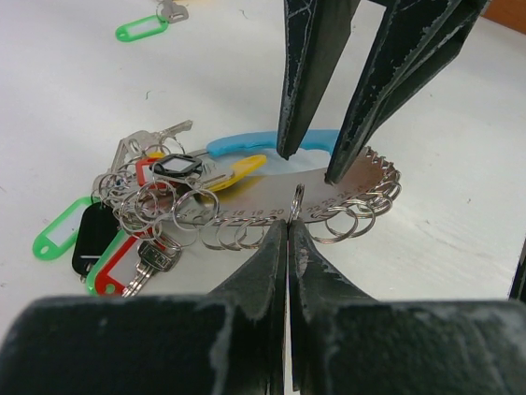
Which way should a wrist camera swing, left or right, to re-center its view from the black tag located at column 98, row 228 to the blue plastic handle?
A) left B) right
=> B
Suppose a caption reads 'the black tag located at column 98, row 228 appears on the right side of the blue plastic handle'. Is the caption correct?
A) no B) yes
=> A
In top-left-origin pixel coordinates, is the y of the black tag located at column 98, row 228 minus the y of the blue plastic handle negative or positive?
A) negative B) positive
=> B
